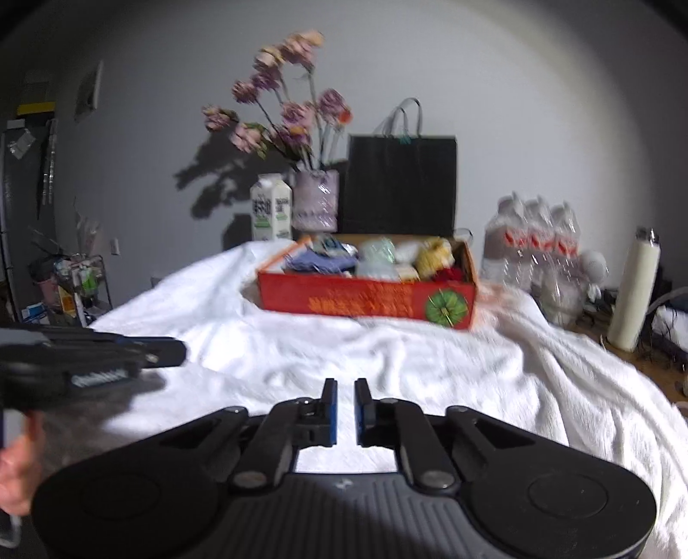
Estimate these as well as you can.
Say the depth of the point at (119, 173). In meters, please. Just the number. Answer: 1.184
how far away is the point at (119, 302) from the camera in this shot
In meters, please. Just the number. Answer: 1.506
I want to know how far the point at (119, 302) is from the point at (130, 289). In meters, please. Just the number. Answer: 0.200
